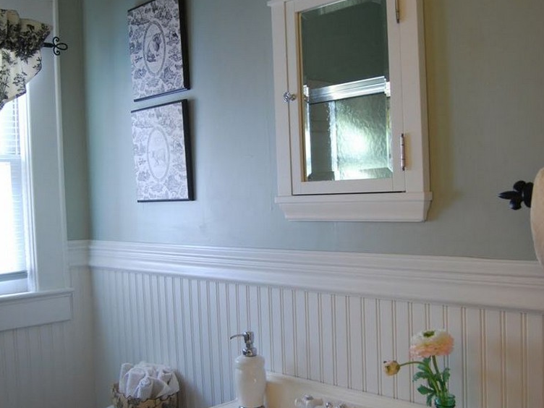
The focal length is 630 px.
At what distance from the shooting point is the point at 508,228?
1272mm

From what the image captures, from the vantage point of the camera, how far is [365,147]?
4.85ft

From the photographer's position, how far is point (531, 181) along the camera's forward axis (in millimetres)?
1235

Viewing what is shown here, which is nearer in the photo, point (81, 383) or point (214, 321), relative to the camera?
point (214, 321)

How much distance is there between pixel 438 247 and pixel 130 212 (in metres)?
1.27

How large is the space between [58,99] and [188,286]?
0.94m

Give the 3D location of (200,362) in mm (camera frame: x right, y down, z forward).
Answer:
(-229, 508, 2024)

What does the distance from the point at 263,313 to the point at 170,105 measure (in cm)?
76

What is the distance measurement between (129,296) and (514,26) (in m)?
1.62

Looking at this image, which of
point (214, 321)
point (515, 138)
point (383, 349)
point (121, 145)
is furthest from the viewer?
point (121, 145)

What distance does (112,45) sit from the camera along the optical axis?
2.35 meters

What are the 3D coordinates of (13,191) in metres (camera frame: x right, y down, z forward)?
(-0.95, -0.05, 2.31)

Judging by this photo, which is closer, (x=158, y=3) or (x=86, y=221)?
(x=158, y=3)

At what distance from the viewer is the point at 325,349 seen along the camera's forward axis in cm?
163

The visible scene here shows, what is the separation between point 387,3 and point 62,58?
150 centimetres

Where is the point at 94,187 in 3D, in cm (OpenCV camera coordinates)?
(-70, -6, 247)

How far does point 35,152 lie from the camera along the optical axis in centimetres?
235

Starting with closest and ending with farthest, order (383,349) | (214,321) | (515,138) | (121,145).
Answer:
(515,138) < (383,349) < (214,321) < (121,145)

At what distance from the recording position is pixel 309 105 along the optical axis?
159 cm

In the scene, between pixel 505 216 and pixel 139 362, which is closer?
pixel 505 216

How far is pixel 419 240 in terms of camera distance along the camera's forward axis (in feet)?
4.62

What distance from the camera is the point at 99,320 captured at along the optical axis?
2.48m

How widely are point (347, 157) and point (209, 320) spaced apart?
30.2 inches
